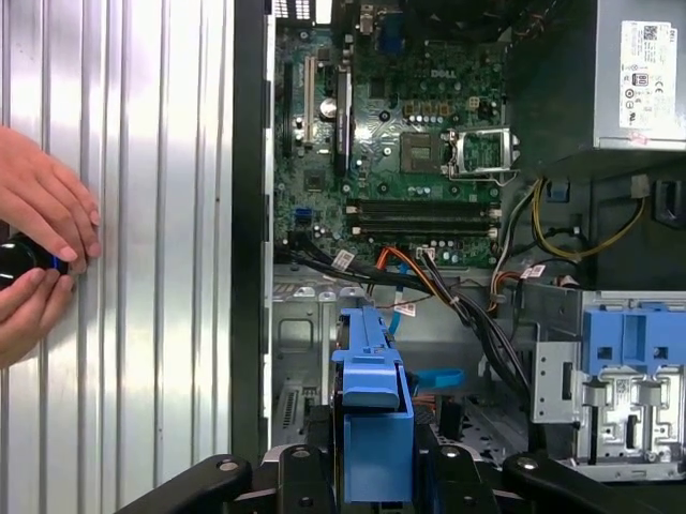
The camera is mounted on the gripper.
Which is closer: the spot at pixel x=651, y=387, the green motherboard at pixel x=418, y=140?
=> the spot at pixel x=651, y=387
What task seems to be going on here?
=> Someone seems to be using a gripper to assemble or take apart a desktop computer.
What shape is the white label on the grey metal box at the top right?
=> The label is rectangular.
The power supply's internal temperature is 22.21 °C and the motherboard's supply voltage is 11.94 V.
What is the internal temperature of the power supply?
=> 22.21 °C
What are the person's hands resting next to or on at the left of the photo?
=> The hands are over a ridged, silvery metal surface.
